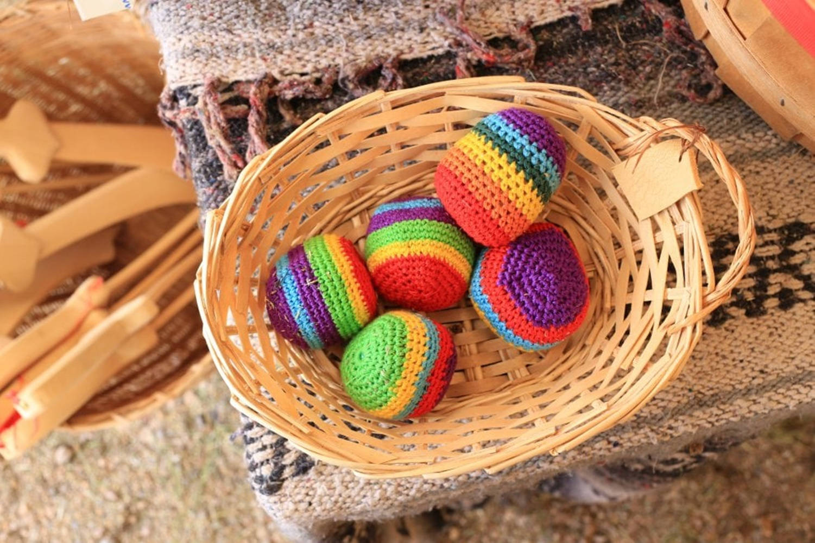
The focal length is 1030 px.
Guess how far the wicker basket at (489, 371) is from the lens. Use a full sentence. -> The depth of the wicker basket at (489, 371) is 55.4 cm.
Find the true width of the green striped crochet ball at (398, 365). Use a full sentence. -> From the image, the width of the green striped crochet ball at (398, 365) is estimated at 5.8 cm.
Does the blank cardboard tag at (658, 177) fit in 9 cm of space side to side? (Y/N) -> Y
Would a ruler show the crocheted ball at (500, 175) as wider than 11 cm? (Y/N) -> N
At what distance from the camera does the green striped crochet ball at (398, 365) appear? Use a full sentence. -> The green striped crochet ball at (398, 365) appears at a camera distance of 49.7 cm.
